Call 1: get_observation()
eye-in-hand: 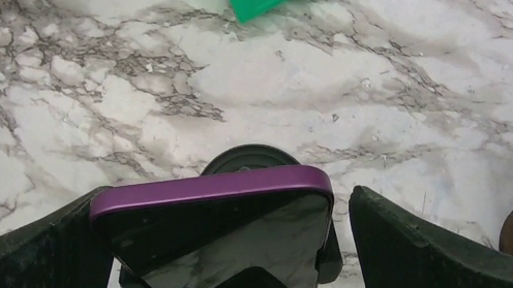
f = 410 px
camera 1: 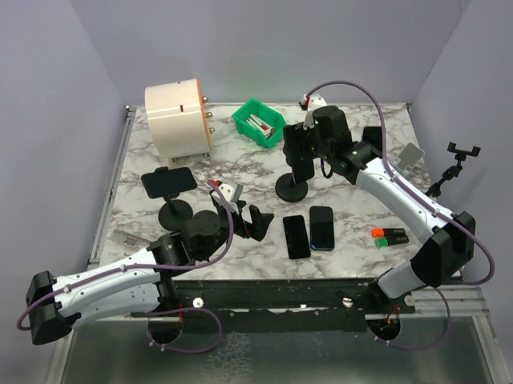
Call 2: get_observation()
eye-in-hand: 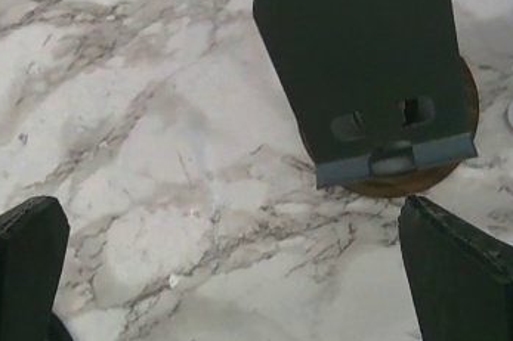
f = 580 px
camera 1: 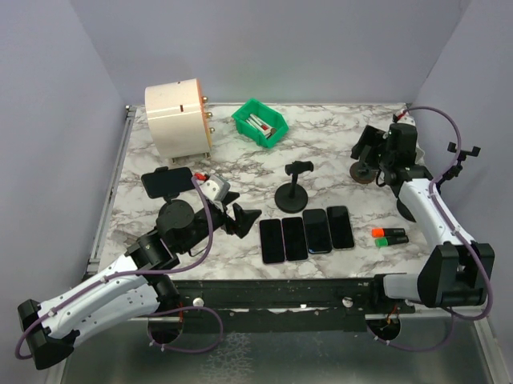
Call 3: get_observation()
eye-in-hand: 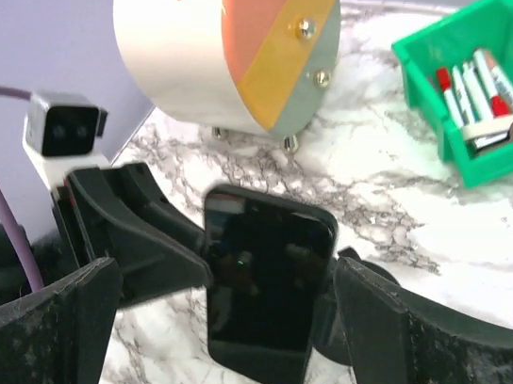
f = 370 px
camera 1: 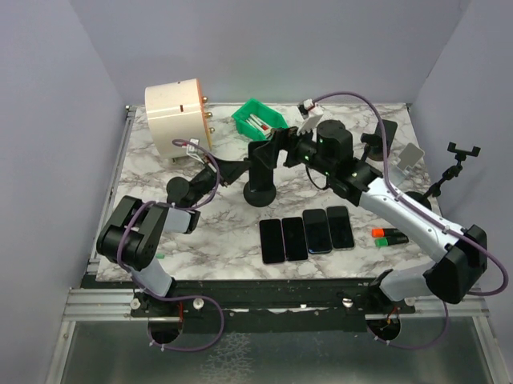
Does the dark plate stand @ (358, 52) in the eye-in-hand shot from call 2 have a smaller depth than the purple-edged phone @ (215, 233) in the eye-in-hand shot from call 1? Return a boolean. False
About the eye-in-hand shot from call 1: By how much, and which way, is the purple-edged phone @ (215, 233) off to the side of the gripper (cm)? Left by 0.5 cm
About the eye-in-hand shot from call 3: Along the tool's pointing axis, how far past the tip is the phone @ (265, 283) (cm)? 2.1 cm
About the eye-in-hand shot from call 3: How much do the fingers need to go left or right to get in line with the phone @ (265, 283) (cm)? Right by 2.0 cm
